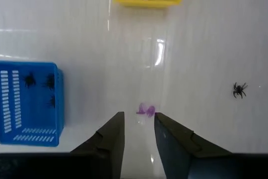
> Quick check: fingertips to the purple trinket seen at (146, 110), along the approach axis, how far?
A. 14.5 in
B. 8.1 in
B.
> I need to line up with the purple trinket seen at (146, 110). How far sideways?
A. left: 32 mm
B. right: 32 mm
B.
